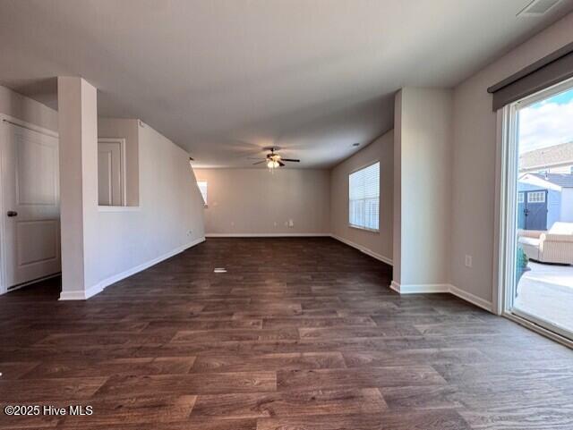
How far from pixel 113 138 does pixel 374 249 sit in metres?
5.14

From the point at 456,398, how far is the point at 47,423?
1.99 meters

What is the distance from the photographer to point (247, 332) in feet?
6.91

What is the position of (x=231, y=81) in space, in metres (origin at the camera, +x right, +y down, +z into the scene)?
(-0.60, -1.46, 2.85)

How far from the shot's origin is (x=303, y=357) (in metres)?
1.74

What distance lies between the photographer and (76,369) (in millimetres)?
1594

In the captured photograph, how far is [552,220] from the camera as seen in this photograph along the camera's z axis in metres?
2.11

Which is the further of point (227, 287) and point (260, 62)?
point (227, 287)

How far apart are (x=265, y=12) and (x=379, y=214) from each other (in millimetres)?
4200

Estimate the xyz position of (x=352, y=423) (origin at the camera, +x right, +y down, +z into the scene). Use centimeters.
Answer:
(30, 96, 120)

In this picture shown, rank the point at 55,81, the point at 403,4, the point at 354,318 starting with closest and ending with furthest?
the point at 403,4 < the point at 354,318 < the point at 55,81

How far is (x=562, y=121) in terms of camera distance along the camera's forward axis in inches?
79.0

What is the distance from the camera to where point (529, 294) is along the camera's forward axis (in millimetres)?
2514

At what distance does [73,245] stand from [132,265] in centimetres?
125

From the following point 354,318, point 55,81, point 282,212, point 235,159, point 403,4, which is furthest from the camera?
point 282,212

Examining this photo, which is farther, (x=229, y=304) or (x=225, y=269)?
(x=225, y=269)

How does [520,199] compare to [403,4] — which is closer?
[403,4]

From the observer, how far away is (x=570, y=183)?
1.95 meters

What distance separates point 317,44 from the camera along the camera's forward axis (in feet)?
7.23

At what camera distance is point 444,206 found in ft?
10.2

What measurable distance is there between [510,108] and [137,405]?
353cm

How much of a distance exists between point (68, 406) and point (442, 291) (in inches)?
135

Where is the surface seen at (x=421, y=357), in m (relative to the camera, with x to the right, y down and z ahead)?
(0.90, 0.95, 1.74)
